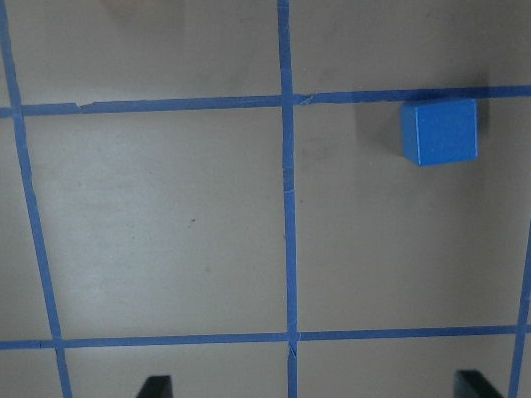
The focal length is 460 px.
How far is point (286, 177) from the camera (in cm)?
43.5
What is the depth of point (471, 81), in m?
0.41
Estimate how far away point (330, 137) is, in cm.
42.5
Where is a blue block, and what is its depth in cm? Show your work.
Location: (438, 127)
Opposite edges: (401, 133), (476, 131)
Span in pixels = √((476 - 401)² + (133 - 131)²) = 75 px
True span ≈ 6.3 cm
Depth = focal length × true span / span in pixels = 460 × 6.3 / 75 = 38.6 cm
